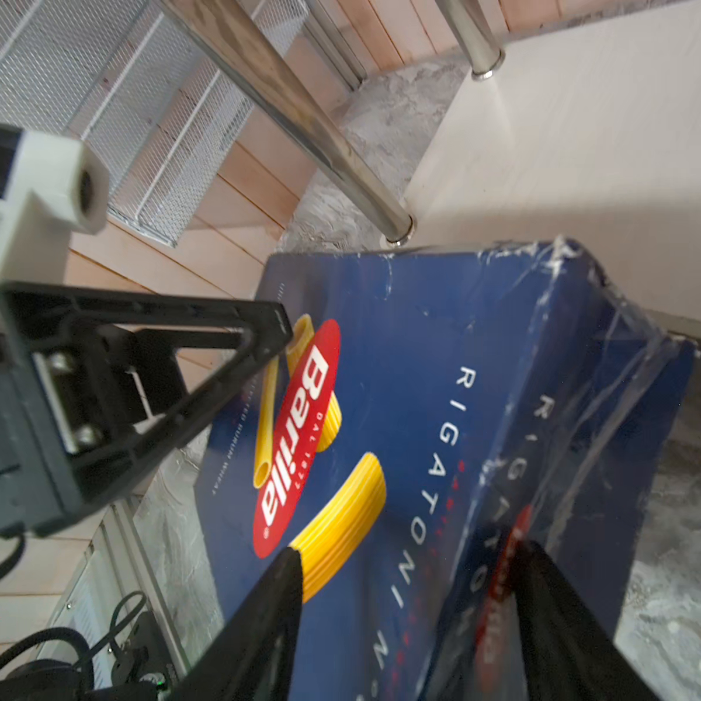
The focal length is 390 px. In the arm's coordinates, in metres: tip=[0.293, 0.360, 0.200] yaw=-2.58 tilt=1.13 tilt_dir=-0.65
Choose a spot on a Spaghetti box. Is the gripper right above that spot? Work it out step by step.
Spaghetti box: at (460, 412)
Going straight down, the gripper lands at: (395, 566)
Error right in the image ~ 0.026 m
Error up in the image ~ 0.028 m
Image right, in the arm's axes = (cos(yaw), sin(yaw)) = (cos(-2.58), sin(-2.58)) = (-0.846, -0.533)
Image up, in the arm's axes = (-sin(yaw), cos(yaw)) = (0.533, -0.846)
Move = error right * image right + error up * image up = 0.026 * (-0.846, -0.533) + 0.028 * (0.533, -0.846) = (-0.007, -0.038) m
Target = tip + move = (0.293, 0.360) + (-0.007, -0.038) = (0.286, 0.322) m
Length of the move = sqrt((-0.007)**2 + (-0.038)**2) = 0.039 m
Lined up (within 0.02 m)? 0.039 >= 0.02, so no
